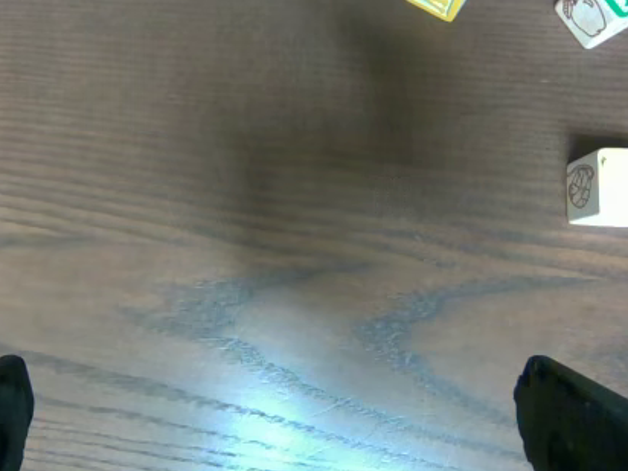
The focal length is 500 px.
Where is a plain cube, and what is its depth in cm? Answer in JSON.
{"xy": [622, 179], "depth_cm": 20.7}
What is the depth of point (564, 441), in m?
0.077
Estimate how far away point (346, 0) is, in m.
0.266
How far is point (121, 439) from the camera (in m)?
0.247
